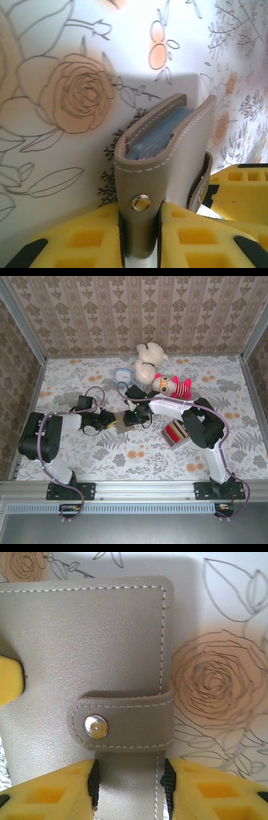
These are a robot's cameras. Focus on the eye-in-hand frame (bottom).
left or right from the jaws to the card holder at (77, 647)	left
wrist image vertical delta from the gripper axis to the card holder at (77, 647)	up: 2 inches
